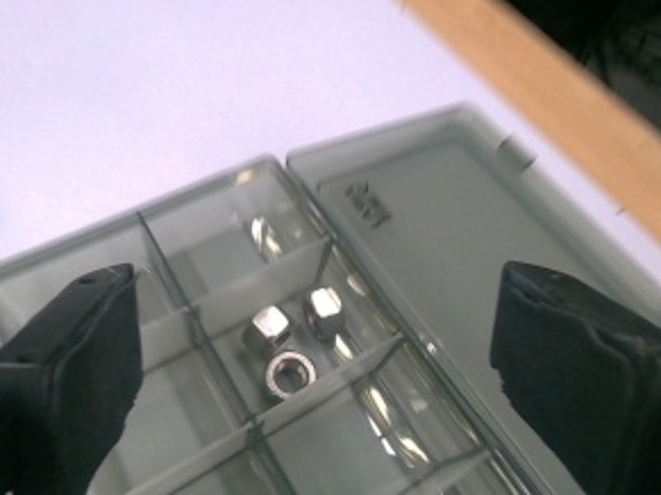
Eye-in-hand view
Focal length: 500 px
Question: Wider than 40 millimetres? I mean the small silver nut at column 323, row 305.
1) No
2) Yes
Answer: 1

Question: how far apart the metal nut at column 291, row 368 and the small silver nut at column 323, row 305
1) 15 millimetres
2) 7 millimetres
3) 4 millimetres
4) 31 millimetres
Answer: 4

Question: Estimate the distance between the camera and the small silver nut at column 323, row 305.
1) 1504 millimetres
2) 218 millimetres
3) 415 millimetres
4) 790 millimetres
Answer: 2

